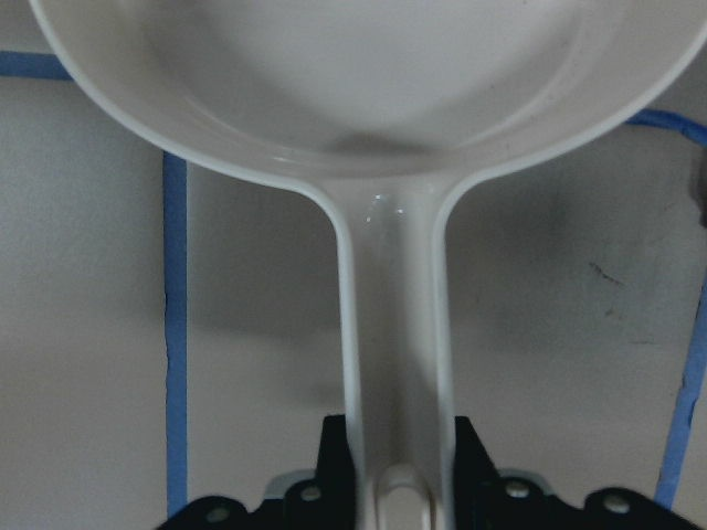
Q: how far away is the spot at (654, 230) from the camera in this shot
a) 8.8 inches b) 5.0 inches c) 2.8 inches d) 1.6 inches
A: a
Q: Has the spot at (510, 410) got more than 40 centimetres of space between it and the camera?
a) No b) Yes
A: a
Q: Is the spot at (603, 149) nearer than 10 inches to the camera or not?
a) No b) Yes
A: b
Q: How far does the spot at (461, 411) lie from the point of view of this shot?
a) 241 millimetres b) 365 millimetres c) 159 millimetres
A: a
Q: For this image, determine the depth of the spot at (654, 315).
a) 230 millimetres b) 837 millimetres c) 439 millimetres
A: a
